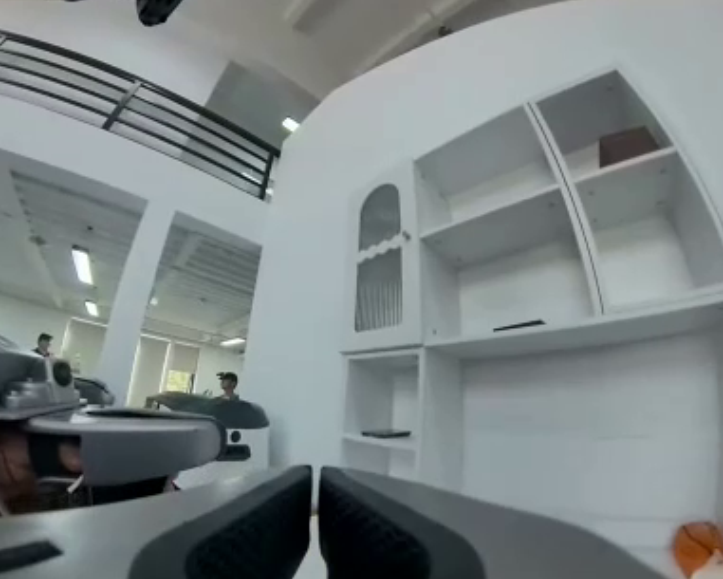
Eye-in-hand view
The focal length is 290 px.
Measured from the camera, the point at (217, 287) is 3.24 m away.
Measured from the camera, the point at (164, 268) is 2.74 m away.
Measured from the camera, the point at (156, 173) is 1.70 m away.
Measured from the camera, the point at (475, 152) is 0.86 m away.
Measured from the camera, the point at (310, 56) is 3.33 m away.
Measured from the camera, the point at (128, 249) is 2.47 m away.
